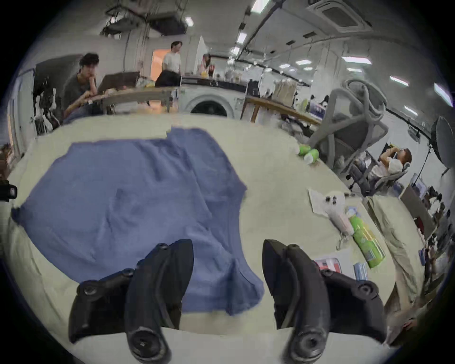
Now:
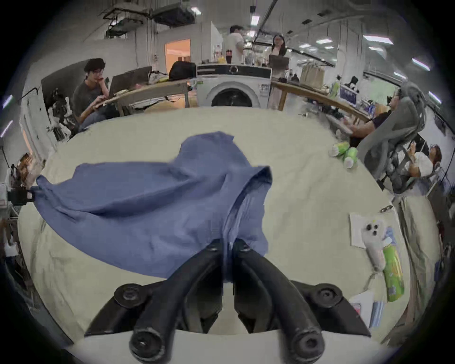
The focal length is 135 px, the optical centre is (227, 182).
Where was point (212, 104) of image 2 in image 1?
[192, 112]
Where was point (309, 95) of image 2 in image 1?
[279, 110]
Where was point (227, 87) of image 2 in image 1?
[206, 99]
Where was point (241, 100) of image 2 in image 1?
[217, 112]
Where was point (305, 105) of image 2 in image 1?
[278, 122]
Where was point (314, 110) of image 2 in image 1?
[287, 128]
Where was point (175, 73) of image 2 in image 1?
[161, 80]
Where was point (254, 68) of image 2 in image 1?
[232, 84]
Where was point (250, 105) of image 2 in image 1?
[225, 116]
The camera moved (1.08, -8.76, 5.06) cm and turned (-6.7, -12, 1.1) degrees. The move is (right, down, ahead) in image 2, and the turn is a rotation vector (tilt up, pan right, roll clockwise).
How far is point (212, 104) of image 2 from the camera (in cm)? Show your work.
In image 1: (192, 112)
Lens distortion: too large to triangulate
Depth by eye ≈ 101.8 cm
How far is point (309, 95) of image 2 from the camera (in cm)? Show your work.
In image 1: (279, 110)
Lens distortion: too large to triangulate
Depth by eye ≈ 81.2 cm
